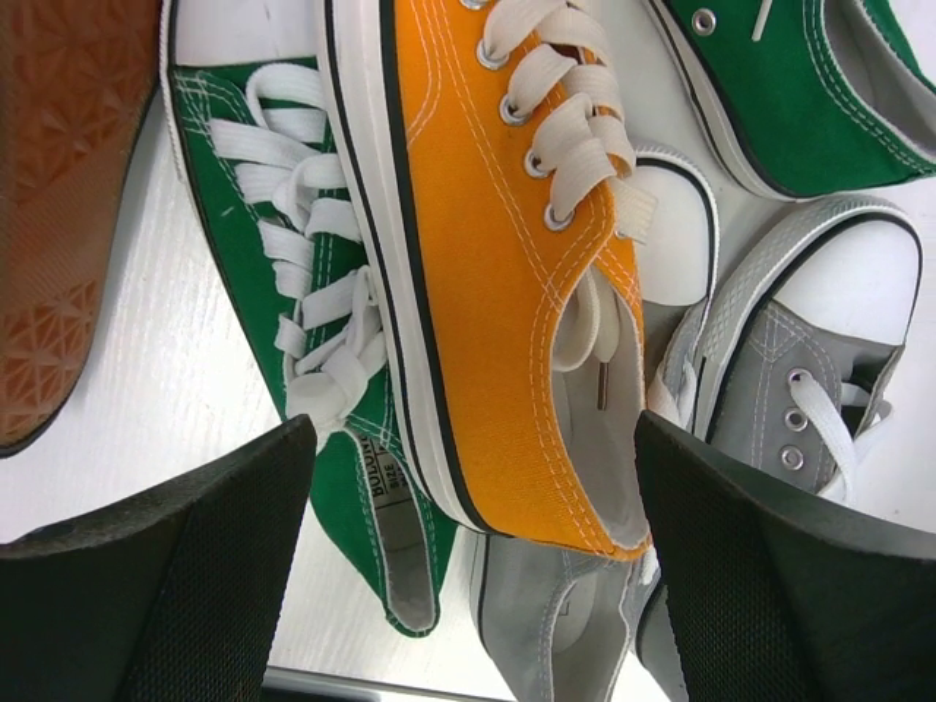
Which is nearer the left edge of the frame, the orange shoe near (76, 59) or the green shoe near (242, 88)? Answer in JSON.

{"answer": "the orange shoe"}

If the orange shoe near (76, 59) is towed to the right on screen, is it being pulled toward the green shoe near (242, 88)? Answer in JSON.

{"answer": "yes"}

